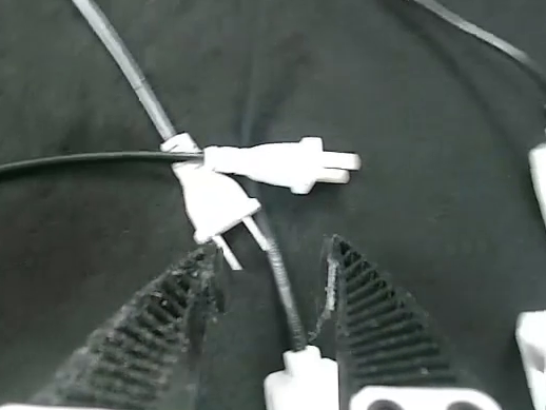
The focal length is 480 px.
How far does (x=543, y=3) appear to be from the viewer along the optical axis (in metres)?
0.221

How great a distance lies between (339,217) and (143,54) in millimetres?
96

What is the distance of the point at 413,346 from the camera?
0.304 feet

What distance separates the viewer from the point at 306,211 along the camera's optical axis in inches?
7.25

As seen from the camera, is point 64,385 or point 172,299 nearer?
point 64,385

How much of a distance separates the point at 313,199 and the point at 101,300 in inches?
3.33

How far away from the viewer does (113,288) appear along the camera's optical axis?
0.165 m

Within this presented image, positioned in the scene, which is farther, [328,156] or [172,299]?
[328,156]

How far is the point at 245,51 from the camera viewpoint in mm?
185

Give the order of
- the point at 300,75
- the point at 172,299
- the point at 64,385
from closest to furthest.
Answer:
the point at 64,385 → the point at 172,299 → the point at 300,75

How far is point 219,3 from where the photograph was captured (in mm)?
184

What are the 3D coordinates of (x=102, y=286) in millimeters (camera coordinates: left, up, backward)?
(58, -28, -165)

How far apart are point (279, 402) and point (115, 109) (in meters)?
0.116

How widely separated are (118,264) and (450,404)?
122 mm

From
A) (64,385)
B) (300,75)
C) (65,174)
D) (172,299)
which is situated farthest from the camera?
(300,75)

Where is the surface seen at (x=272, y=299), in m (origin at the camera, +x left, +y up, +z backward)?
(0.000, -0.035, -0.178)

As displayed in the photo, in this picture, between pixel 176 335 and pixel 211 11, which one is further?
pixel 211 11

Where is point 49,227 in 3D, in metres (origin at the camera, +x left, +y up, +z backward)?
(0.076, -0.007, -0.162)

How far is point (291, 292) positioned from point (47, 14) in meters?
0.133

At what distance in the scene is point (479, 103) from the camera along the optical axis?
207mm

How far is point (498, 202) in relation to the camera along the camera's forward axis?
20.4cm

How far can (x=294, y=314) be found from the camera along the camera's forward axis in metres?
0.178
